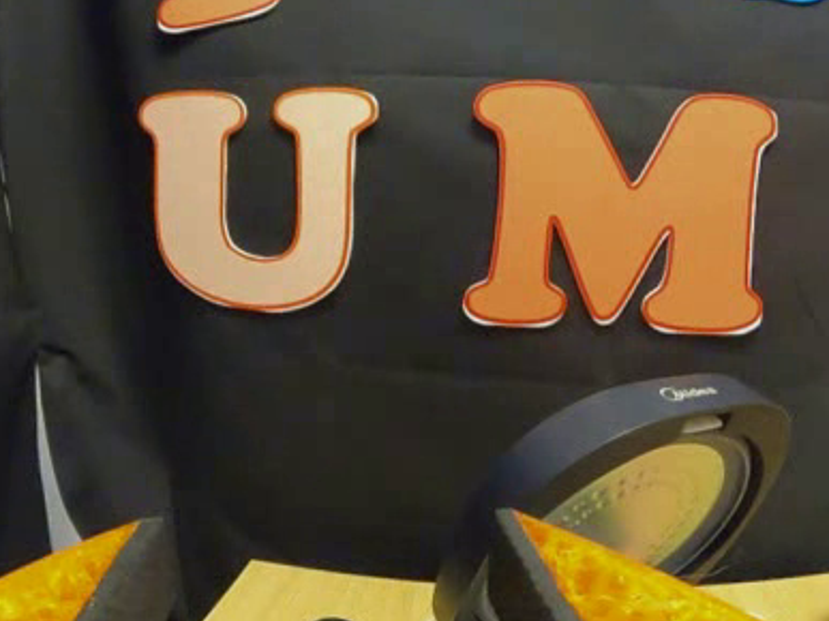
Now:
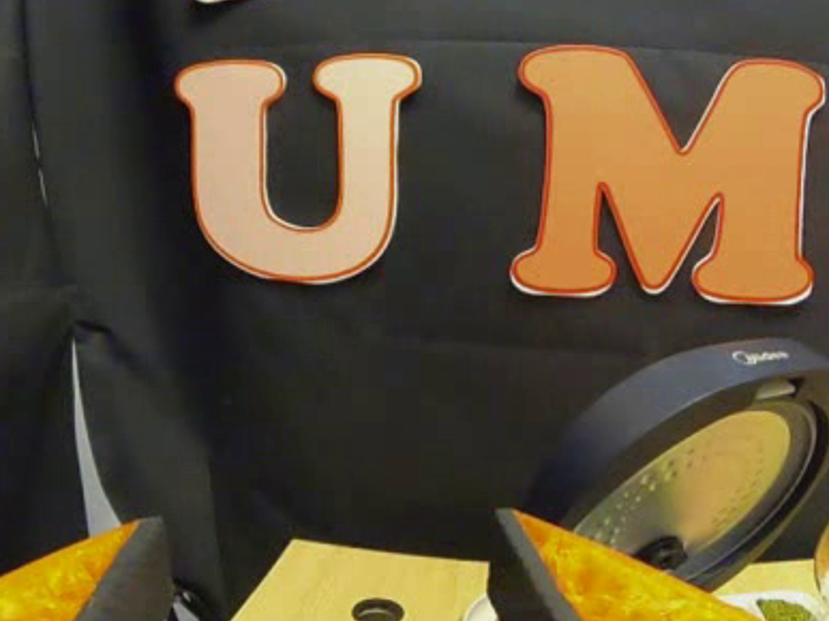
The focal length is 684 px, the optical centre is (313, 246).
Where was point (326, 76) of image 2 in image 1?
[285, 108]
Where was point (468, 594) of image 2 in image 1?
[420, 614]
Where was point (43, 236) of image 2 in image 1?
[8, 259]
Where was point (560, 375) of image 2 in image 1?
[509, 404]
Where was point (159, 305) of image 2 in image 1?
[121, 330]
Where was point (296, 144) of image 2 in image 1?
[255, 175]
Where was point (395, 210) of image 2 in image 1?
[350, 242]
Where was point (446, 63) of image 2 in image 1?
[403, 97]
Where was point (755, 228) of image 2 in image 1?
[705, 260]
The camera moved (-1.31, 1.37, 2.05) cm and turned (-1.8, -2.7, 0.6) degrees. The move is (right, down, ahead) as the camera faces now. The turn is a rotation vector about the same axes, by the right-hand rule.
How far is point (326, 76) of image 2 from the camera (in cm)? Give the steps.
In image 1: (285, 108)
Lens distortion: too large to triangulate
Depth by eye ≈ 83.9 cm
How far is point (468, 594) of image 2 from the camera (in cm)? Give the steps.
In image 1: (420, 614)
Lens distortion: too large to triangulate
Depth by eye ≈ 71.4 cm
